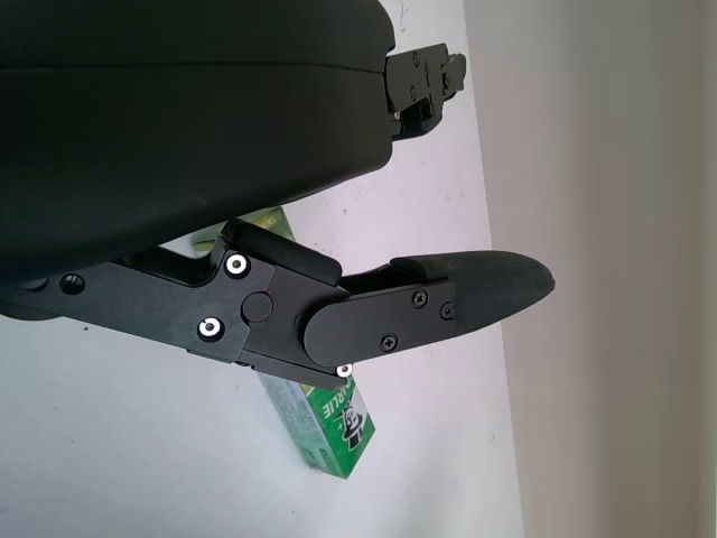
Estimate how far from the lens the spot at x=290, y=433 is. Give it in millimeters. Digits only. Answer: 127
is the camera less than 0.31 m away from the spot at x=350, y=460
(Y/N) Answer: Y
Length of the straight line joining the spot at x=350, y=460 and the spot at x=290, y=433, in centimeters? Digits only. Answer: 1.9
